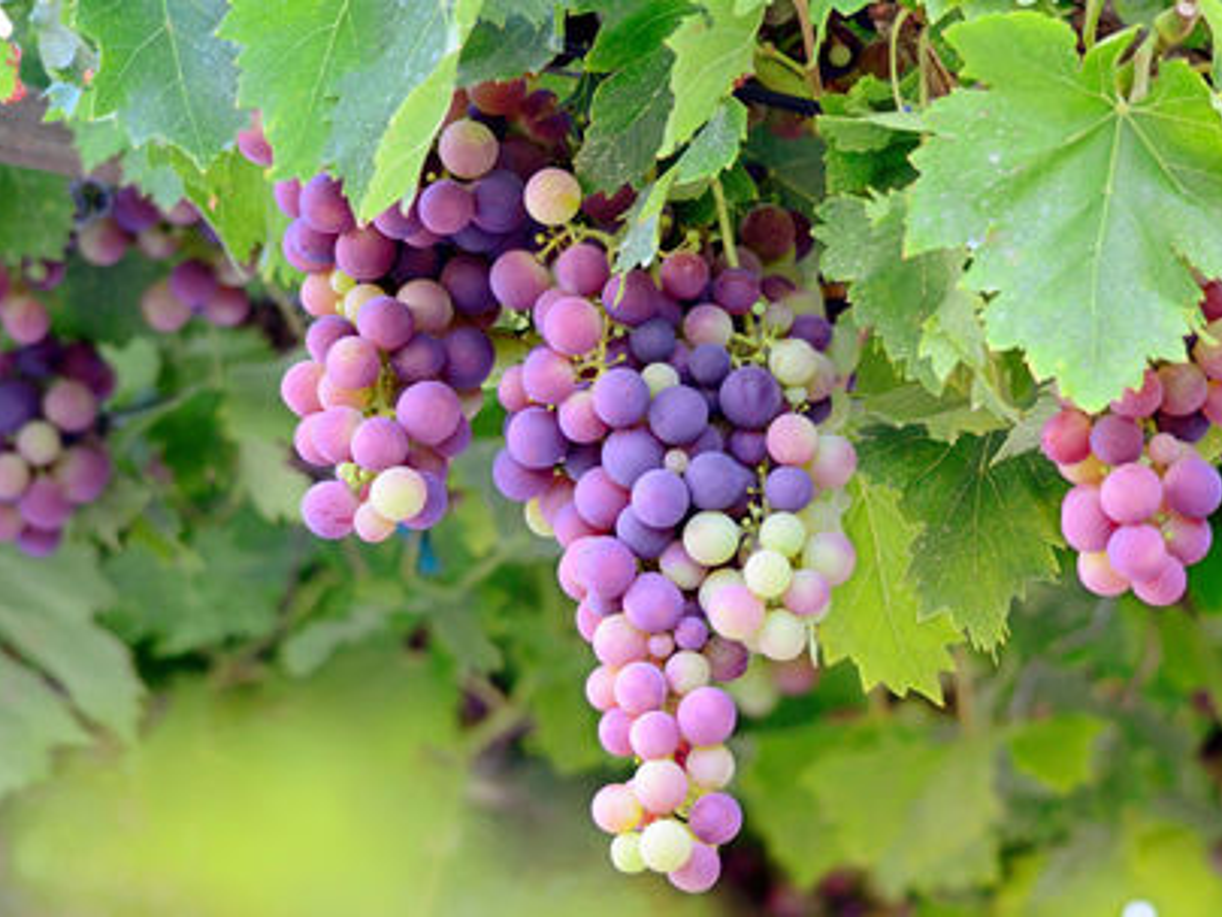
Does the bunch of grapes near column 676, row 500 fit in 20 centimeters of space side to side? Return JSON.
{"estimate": true}
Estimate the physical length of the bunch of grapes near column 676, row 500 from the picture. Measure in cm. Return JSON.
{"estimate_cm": 18.7}
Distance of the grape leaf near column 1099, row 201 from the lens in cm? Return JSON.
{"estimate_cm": 72.2}
